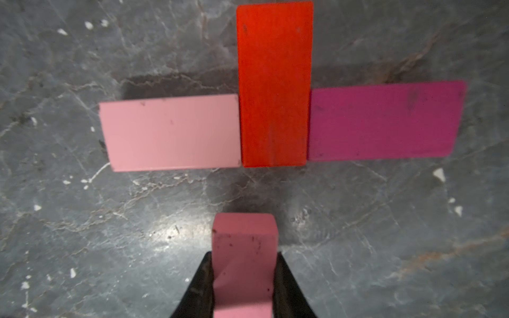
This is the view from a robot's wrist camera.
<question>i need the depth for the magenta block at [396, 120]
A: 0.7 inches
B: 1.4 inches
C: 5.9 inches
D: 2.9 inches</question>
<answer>D</answer>
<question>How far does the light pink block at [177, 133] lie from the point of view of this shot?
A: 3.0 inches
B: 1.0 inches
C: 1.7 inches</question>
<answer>A</answer>
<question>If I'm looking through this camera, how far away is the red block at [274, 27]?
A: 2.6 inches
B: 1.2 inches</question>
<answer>A</answer>
